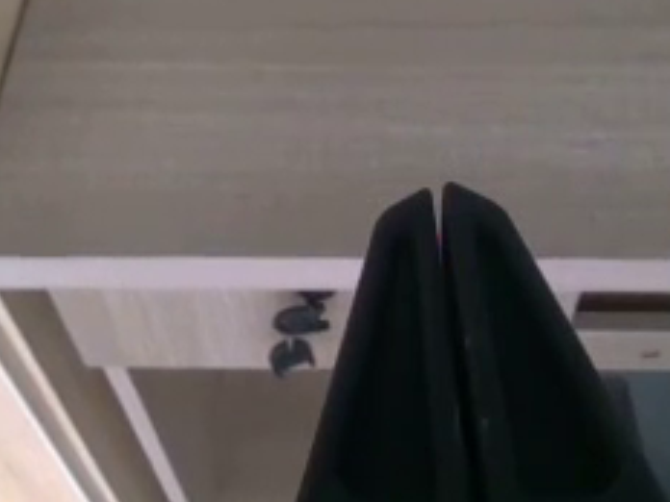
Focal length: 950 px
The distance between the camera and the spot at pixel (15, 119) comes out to 54 cm.
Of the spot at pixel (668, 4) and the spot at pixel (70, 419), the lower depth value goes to the spot at pixel (668, 4).
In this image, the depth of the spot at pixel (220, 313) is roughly 55 cm.
